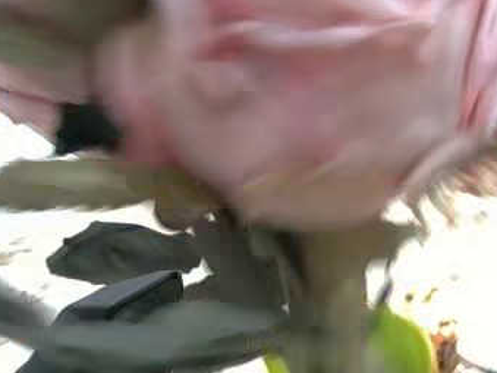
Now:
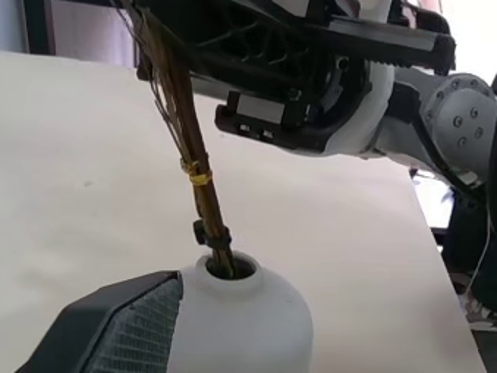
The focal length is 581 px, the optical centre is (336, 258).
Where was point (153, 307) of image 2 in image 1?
on the gripper
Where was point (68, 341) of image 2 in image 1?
on the gripper
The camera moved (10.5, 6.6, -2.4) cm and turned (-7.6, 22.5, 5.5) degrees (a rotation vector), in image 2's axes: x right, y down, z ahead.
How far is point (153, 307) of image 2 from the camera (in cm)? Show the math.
Match in image 1: it moves with the camera, so can't triangulate
Depth ≈ 8.8 cm
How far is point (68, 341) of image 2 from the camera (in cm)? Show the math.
Match in image 1: it moves with the camera, so can't triangulate
Depth ≈ 7.0 cm
